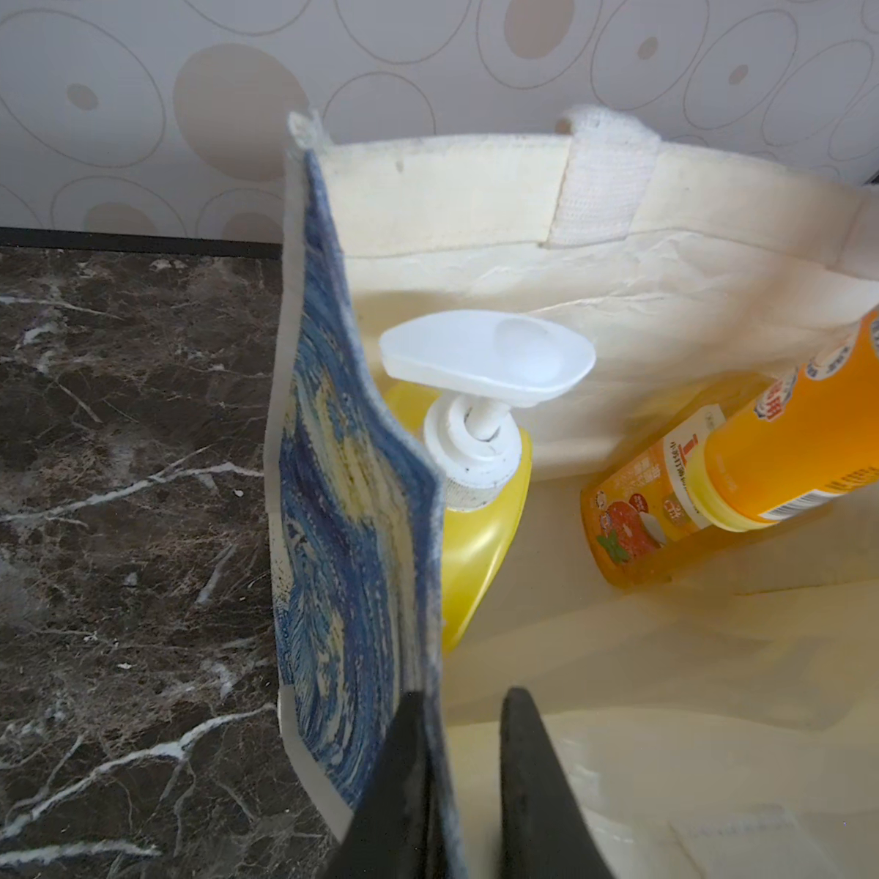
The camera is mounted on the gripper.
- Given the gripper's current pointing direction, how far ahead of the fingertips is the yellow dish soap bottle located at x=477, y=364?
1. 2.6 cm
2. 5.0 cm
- 2
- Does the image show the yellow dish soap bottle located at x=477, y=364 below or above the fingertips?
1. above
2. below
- 1
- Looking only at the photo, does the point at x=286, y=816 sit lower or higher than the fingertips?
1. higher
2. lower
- 2
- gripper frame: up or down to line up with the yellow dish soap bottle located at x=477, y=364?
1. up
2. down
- 1
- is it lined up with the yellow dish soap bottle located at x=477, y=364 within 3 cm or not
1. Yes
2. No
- 2
